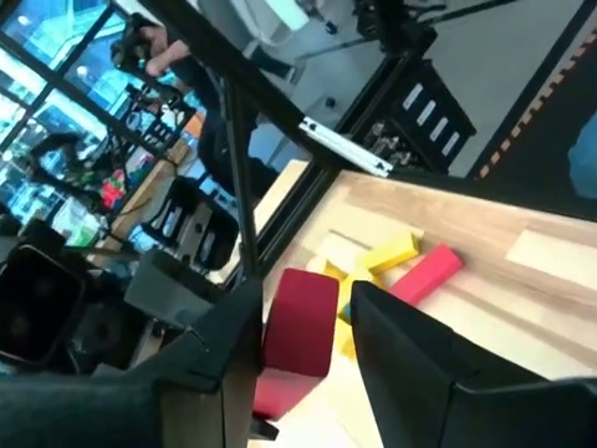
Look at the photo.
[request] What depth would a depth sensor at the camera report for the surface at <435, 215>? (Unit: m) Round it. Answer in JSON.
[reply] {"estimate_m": 0.47}
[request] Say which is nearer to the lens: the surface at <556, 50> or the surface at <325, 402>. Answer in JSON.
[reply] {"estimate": "surface at <325, 402>"}
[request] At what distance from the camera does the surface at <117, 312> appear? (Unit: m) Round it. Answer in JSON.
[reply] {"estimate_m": 0.19}
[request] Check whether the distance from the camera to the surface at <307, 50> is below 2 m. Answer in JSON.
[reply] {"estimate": false}
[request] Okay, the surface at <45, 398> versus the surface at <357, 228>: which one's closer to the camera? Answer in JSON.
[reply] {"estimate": "surface at <45, 398>"}
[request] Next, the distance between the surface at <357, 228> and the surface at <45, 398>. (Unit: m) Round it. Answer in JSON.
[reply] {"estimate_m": 0.53}
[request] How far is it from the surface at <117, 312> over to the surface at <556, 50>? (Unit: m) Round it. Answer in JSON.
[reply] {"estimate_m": 1.96}
